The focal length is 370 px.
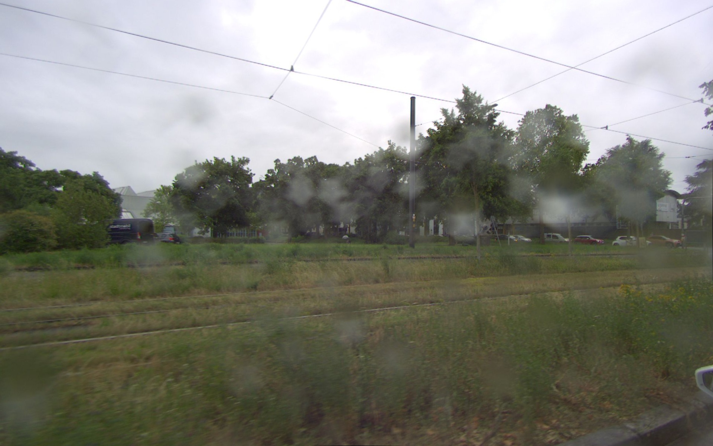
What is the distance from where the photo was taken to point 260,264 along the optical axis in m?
11.9

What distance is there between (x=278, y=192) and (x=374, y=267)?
3195 centimetres

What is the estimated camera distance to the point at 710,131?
8.42 metres

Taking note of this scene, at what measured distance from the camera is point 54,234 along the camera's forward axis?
62.0 feet

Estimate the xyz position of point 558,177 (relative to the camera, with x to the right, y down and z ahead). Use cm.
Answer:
(1010, -237, 1855)

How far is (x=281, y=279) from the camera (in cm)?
1063

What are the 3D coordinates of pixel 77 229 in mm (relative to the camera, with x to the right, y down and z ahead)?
(-15382, 176, 19942)

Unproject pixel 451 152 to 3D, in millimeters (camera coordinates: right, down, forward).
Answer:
(4091, -3113, 16328)

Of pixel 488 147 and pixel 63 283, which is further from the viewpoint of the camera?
pixel 488 147

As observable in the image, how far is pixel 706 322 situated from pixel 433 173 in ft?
101

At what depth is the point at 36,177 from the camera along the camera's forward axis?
3961 cm

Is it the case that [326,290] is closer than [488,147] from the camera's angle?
Yes

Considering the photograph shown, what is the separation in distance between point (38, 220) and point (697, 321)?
80.6ft

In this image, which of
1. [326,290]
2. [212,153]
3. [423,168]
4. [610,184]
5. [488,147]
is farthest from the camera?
[212,153]

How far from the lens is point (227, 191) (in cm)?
3886

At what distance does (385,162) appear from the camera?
4266cm

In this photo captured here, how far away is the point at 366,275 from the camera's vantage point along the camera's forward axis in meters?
11.7

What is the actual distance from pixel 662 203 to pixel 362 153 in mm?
63708

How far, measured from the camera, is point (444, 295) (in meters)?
8.60

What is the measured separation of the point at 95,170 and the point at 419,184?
127 feet

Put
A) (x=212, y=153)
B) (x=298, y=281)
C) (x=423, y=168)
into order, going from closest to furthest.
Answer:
(x=298, y=281) → (x=423, y=168) → (x=212, y=153)

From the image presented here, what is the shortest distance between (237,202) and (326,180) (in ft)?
114

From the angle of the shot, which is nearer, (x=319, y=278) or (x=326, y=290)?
(x=326, y=290)
